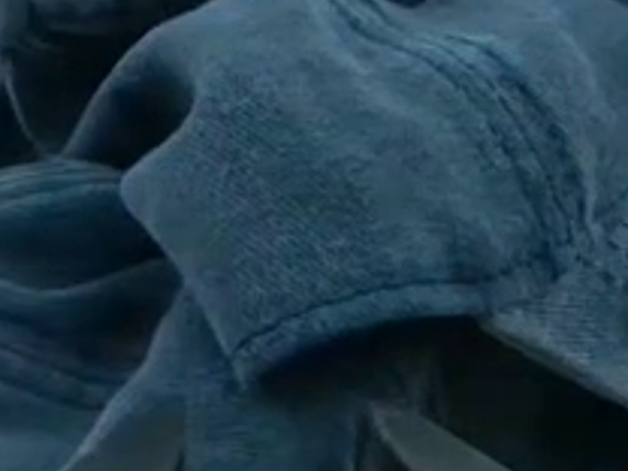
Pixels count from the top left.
Which is the far one, pixel 505,80 or pixel 95,351? -> pixel 95,351
